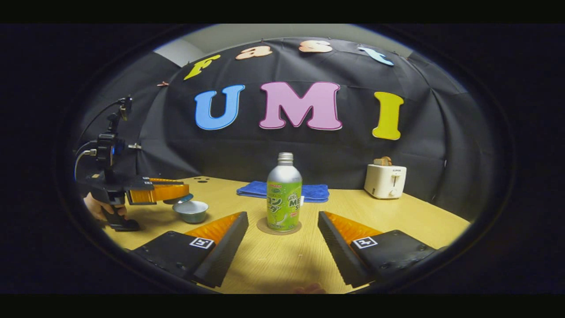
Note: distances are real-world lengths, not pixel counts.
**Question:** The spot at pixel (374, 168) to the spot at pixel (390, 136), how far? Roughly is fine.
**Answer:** Somewhere around 20 centimeters.

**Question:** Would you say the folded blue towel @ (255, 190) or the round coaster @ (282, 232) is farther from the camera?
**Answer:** The folded blue towel is further away.

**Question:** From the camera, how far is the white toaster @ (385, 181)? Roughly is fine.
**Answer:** It's roughly 38 centimeters from the lens.

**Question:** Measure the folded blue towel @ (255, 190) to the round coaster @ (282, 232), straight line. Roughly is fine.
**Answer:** I get 28 centimeters.

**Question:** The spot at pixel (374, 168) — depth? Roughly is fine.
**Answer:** 47 centimeters.

